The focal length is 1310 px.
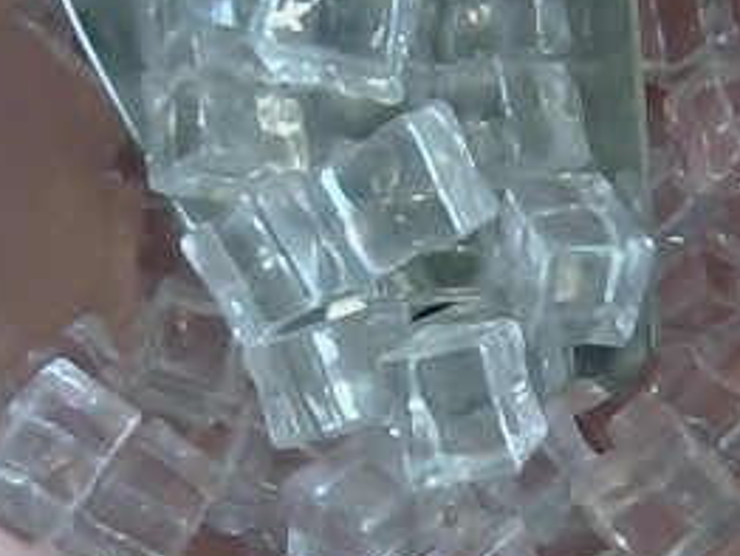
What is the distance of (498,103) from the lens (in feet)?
0.756

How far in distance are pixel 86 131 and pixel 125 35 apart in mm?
64

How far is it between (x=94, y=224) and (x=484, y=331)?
0.386 ft

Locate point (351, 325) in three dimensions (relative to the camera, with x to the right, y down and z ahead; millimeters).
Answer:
(-3, 8, 230)

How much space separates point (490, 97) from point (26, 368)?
0.112m

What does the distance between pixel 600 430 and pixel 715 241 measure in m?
0.051

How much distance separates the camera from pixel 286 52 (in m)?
0.233

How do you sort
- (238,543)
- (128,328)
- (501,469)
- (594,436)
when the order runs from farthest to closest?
(128,328)
(238,543)
(594,436)
(501,469)

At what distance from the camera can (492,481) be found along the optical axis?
0.224 metres

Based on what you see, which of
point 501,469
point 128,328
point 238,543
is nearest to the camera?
point 501,469

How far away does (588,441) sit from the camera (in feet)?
0.804

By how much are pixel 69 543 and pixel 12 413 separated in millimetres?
27

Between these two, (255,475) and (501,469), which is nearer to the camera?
(501,469)

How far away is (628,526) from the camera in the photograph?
0.756 feet

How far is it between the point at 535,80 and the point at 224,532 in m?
0.110

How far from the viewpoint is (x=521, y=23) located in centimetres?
23.2

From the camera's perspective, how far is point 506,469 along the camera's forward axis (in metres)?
0.221

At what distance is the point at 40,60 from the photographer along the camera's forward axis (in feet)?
0.962

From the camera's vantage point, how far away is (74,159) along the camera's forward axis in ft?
0.998

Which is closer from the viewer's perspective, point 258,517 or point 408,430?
point 408,430

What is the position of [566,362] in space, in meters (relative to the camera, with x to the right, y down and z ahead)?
(0.035, 0.015, 0.232)

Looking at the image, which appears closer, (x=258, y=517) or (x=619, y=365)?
(x=619, y=365)

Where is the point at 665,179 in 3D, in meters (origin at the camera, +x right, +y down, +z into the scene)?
(0.059, -0.020, 0.261)
